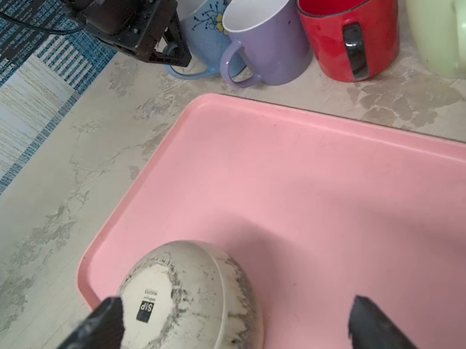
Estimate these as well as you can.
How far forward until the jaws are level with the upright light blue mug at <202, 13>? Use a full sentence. The remaining forward travel before the fingers are even with the upright light blue mug at <202, 13> is 30.9 centimeters.
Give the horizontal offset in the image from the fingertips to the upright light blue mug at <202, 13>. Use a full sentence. The lateral move that lines the hand up with the upright light blue mug at <202, 13> is 3.4 centimeters to the left.
